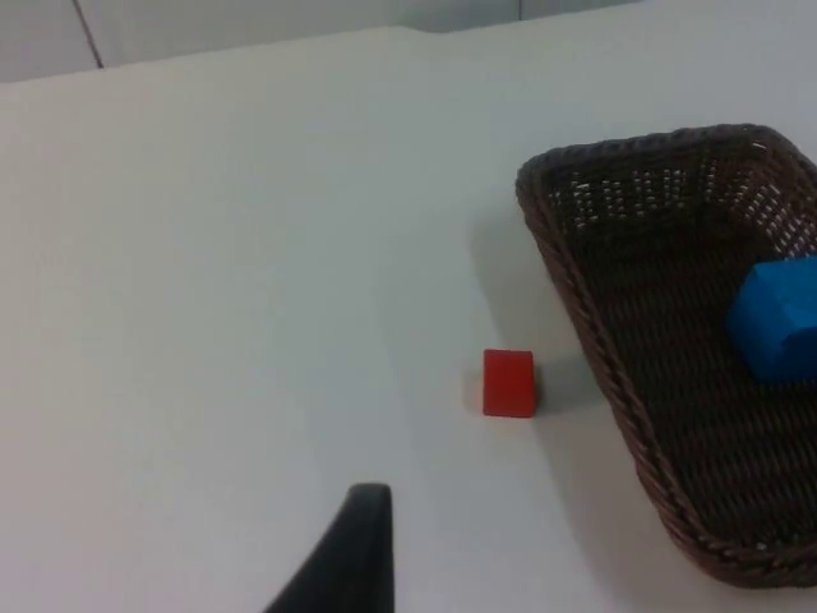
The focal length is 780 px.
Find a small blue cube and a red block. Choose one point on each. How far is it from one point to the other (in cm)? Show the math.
Small blue cube: at (772, 313), depth: about 43.4 cm
Red block: at (508, 386), depth: about 44.5 cm
Gap across the image: about 14.9 cm
Depth gap = 44.5 - 43.4 = 1.1 cm
Distance = sqrt(gap across the image^2 + depth gap^2) = sqrt(14.9^2 + 1.1^2) = 14.9 cm
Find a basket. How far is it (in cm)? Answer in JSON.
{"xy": [651, 226], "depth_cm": 54.2}
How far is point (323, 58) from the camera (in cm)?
71.1
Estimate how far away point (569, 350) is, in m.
0.493
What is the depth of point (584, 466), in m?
0.440
